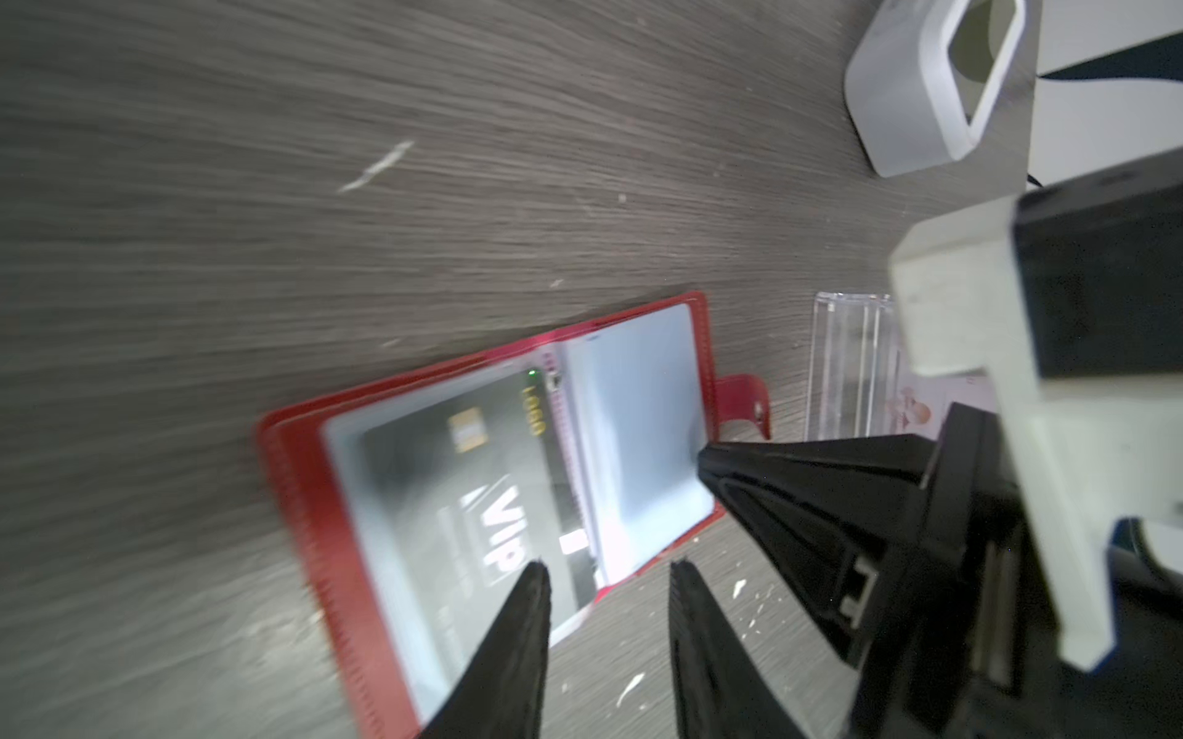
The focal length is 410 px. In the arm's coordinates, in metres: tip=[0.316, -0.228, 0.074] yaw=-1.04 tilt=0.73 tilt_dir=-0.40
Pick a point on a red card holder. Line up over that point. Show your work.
Red card holder: pixel (300, 467)
Spot straight below the gripper: (512, 520)
Offset right in the image ≈ -0.055 m
Offset up in the image ≈ 0.025 m
Image right, in the arm's axes = (cos(yaw), sin(yaw)) = (cos(-1.04), sin(-1.04)) = (0.506, -0.862)
Image up, in the arm's axes = (-sin(yaw), cos(yaw)) = (0.862, 0.506)
Move = offset right × image right + offset up × image up = -0.055 × (0.506, -0.862) + 0.025 × (0.862, 0.506) = (-0.006, 0.060) m
Goal = tip + move = (0.316, -0.228) + (-0.006, 0.060) = (0.310, -0.168) m
Length of the move = √((-0.006)² + 0.060²) = 0.060 m
Lined up already (within 0.02 m)? 0.060 ≥ 0.02, so no
